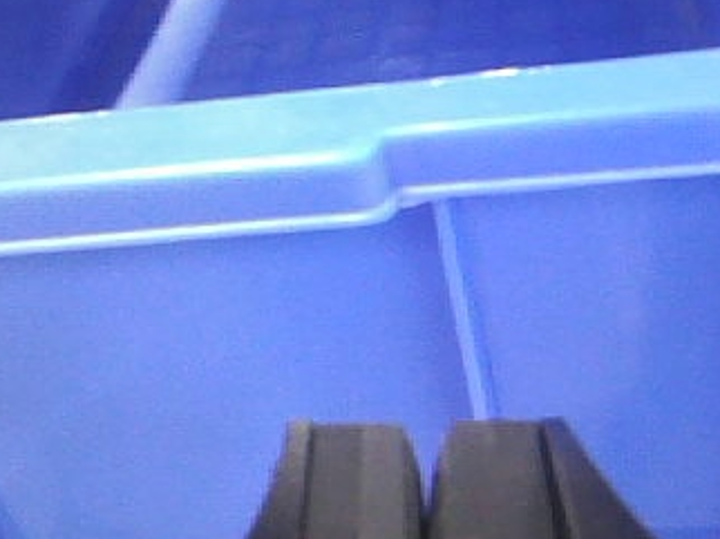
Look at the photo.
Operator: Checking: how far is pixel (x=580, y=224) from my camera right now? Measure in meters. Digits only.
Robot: 0.205
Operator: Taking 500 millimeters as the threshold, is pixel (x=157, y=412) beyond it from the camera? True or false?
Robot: false
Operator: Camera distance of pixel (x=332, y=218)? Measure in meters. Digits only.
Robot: 0.196
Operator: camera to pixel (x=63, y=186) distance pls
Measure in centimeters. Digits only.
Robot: 20.0
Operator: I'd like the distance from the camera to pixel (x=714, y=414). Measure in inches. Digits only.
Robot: 9.5
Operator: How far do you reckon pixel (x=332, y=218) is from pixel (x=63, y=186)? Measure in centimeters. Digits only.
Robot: 4.8
